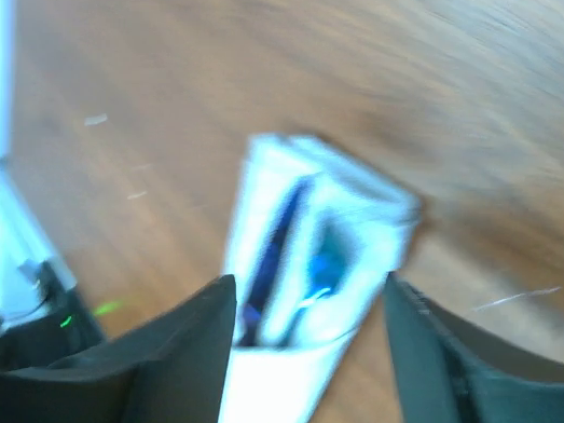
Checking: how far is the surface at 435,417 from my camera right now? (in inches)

It's 3.3 in away.

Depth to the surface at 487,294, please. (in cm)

17.4 cm or so.

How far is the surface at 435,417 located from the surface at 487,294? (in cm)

Somewhere around 10.6 cm.

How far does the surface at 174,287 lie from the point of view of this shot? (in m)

It's about 0.354 m away.

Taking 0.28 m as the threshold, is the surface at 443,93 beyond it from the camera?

no

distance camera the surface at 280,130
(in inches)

Looks like 9.5 in.

